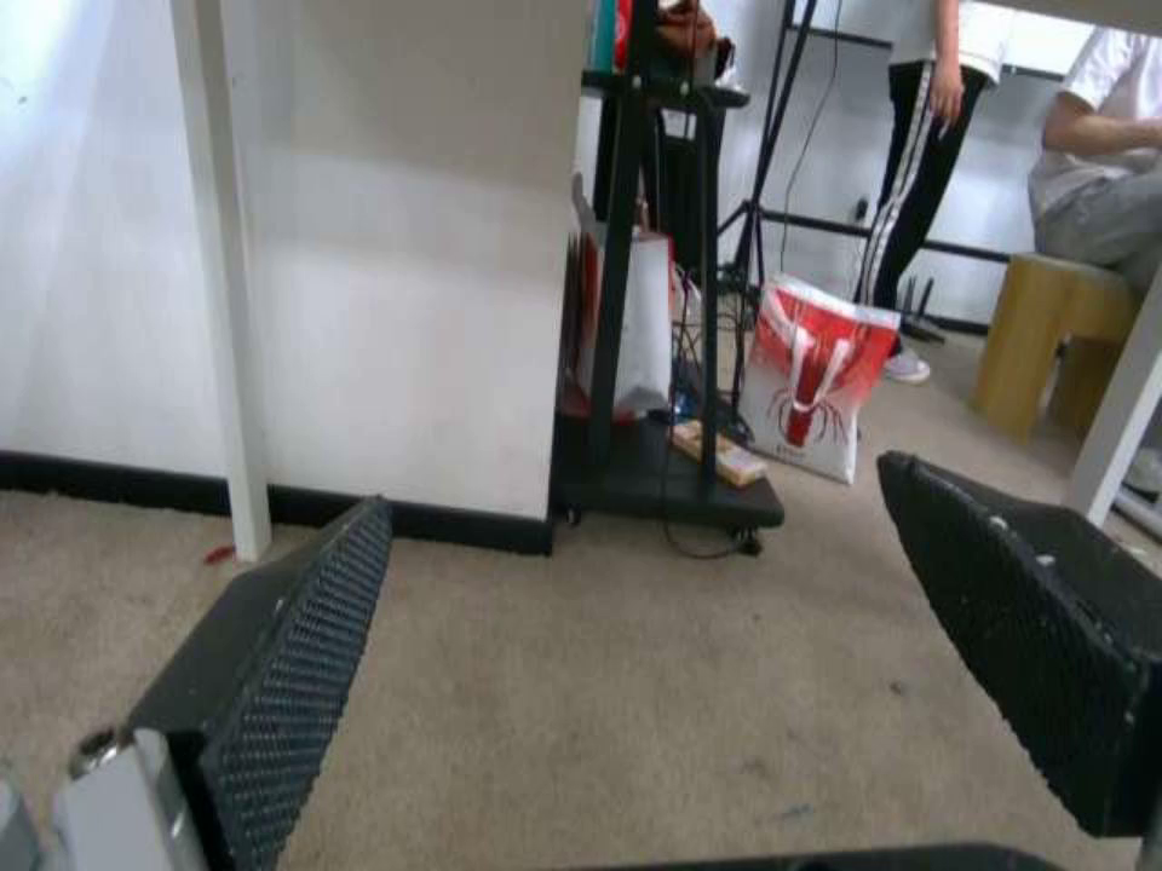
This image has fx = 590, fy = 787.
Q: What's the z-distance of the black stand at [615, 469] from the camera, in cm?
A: I'd estimate 106.7 cm.
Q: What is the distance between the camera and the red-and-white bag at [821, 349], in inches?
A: Roughly 51.0 in.
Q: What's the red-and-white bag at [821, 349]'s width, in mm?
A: Best guess: 264 mm.
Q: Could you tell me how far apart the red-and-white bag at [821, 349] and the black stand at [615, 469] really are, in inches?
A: Just about 21.7 in.
